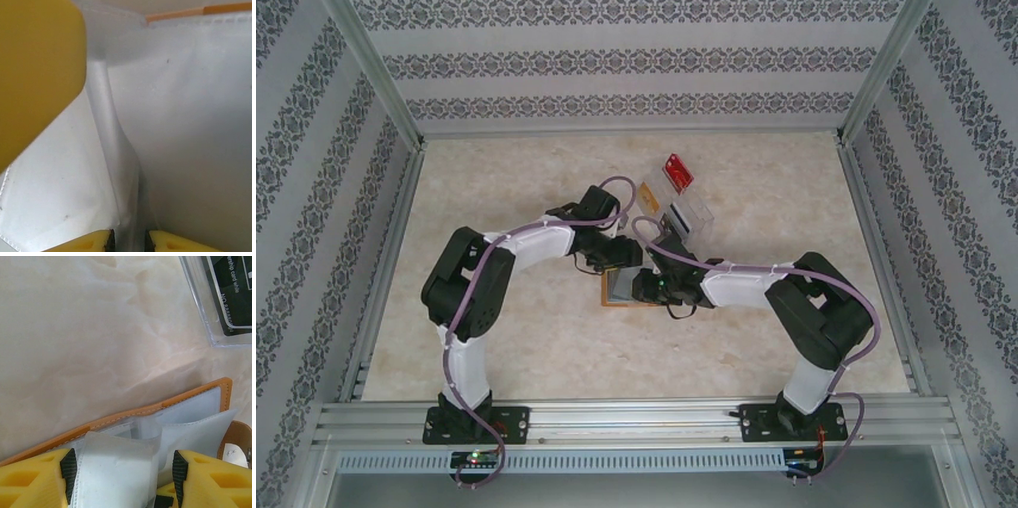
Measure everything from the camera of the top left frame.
Input: For alignment with the card holder @ (x=249, y=101), is a rightward move of the end effector required?
Output: Yes.
